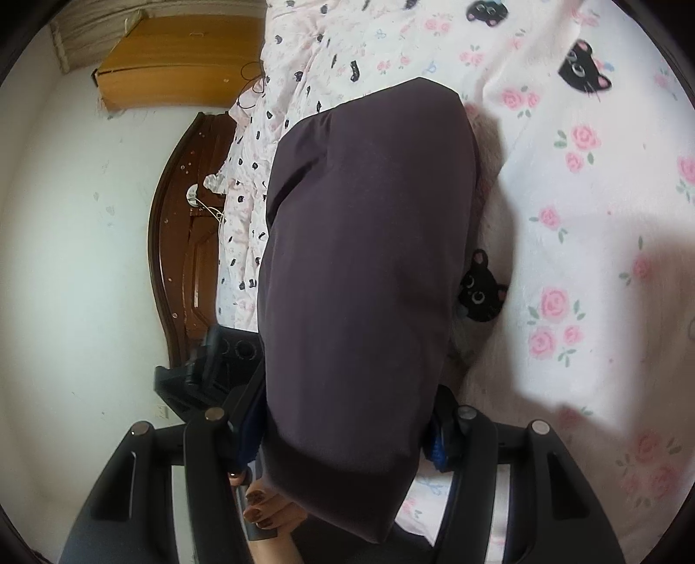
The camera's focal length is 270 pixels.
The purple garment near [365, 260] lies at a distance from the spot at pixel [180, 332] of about 1.534 m.
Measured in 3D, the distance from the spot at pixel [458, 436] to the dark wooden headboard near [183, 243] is 1.549 m.
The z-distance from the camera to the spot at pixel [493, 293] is 0.099 m.
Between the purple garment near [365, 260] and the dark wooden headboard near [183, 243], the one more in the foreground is the purple garment.
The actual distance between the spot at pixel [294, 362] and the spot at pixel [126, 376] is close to 1.734 m.
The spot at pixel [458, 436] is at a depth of 0.070 m.
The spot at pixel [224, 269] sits 1.066 m from the camera.
